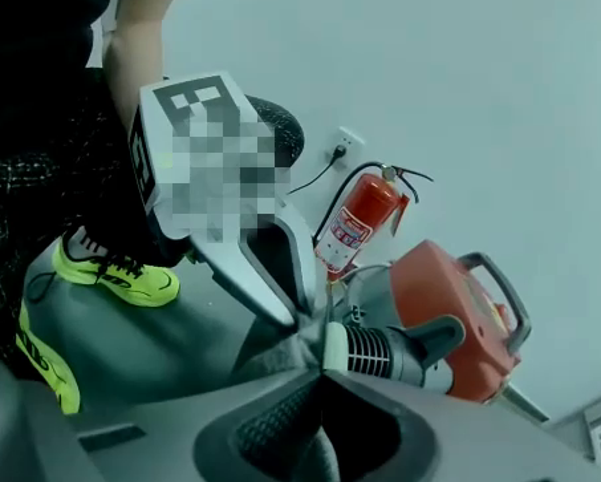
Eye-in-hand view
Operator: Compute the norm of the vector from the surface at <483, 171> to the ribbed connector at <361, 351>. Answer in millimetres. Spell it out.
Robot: five hundred ninety-four millimetres
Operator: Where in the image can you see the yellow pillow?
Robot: no yellow pillow in this image
